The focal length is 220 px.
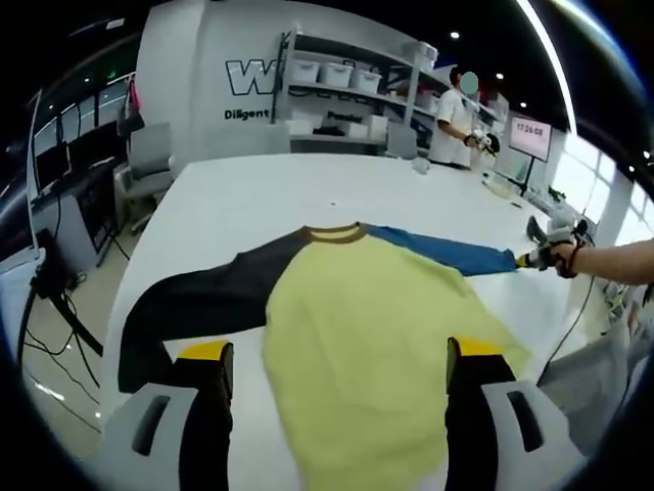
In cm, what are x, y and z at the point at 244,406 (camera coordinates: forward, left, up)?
(16.2, 8.8, -16.4)

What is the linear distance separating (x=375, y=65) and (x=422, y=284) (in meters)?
3.256

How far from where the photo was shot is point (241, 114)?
2.023 metres

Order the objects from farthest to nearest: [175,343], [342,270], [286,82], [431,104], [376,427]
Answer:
[431,104]
[286,82]
[342,270]
[175,343]
[376,427]

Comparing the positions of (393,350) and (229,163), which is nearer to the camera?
(393,350)

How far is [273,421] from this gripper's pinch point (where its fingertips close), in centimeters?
13.8

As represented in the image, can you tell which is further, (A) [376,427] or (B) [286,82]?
(B) [286,82]

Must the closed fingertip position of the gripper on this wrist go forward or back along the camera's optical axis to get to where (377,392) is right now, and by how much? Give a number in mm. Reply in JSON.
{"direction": "forward", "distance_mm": 67}

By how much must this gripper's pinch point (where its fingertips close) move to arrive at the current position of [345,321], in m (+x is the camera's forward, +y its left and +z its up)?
(0.141, -0.021, -0.047)

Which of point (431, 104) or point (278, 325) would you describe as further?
point (431, 104)

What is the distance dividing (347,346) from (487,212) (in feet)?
2.809

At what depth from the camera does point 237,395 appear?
6.71 inches

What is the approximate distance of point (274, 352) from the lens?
0.221 m

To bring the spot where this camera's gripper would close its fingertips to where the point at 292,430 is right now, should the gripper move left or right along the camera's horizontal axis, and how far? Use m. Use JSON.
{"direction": "left", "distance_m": 0.035}

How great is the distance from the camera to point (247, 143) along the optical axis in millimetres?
972

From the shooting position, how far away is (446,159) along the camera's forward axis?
1.455 metres

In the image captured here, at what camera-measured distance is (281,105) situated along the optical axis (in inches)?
66.53

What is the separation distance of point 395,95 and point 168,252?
9.652 feet

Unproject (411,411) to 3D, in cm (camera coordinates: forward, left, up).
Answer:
(17.2, -8.6, -18.0)

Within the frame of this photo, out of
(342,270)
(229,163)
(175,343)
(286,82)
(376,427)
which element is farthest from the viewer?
(286,82)

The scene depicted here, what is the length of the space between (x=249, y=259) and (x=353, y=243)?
0.621 ft

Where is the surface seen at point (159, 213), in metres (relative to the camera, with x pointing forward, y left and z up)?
(0.432, 0.449, 0.084)

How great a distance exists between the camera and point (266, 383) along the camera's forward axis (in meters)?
0.190

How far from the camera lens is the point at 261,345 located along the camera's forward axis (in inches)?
8.94

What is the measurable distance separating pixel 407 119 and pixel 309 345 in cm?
276.1

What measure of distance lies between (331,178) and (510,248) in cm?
65.1

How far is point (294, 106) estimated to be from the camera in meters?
2.220
